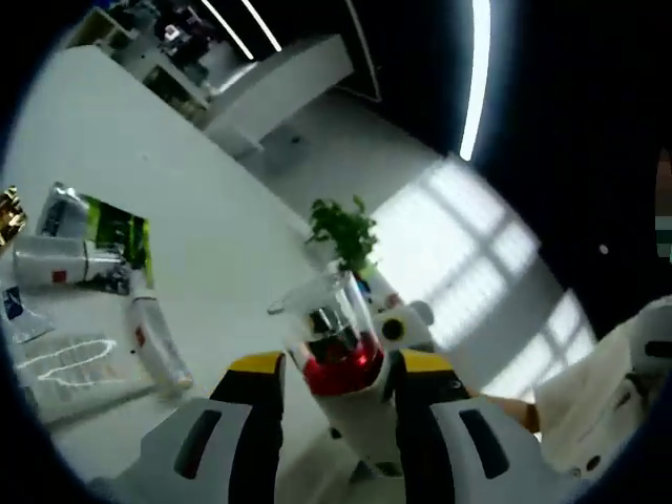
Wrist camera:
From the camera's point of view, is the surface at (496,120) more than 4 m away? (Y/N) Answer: N
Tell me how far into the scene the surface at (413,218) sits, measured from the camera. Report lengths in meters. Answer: 2.51 m
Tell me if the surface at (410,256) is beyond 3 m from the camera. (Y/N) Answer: N
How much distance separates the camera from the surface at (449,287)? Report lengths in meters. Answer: 2.23 m
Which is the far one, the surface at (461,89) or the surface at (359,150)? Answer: the surface at (359,150)
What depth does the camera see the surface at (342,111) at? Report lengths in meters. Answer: 3.15 m
